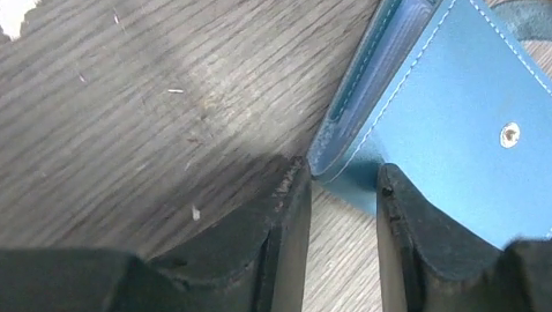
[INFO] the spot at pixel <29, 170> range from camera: 0.117 meters.
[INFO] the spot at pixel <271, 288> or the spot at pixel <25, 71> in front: The spot at pixel <271, 288>.
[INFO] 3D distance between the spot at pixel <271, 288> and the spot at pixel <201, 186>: 0.059 meters.
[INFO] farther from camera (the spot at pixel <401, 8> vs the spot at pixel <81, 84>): The spot at pixel <401, 8>.
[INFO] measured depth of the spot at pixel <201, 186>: 0.138 meters.
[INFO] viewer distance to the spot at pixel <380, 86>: 0.145 meters.
